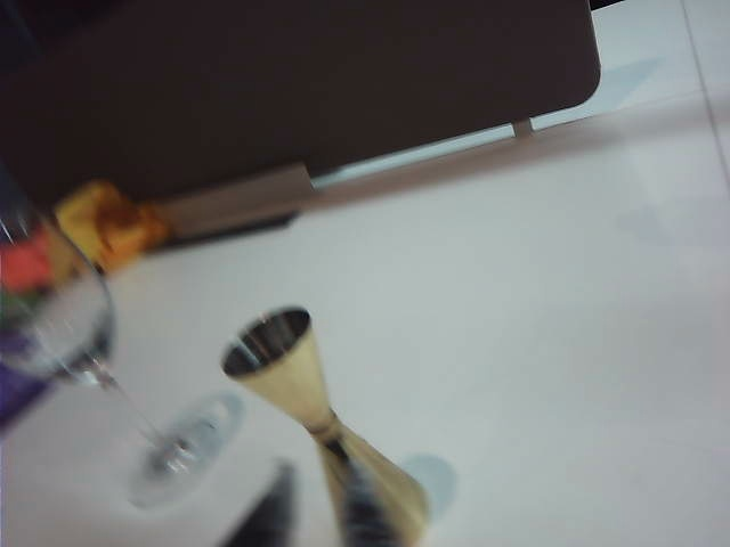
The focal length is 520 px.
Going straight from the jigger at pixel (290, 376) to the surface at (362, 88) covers 0.577 meters.
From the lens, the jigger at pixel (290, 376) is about 0.207 meters away.
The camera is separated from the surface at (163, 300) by 0.706 meters.
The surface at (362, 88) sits 0.706 meters from the camera.
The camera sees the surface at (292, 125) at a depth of 0.780 meters.
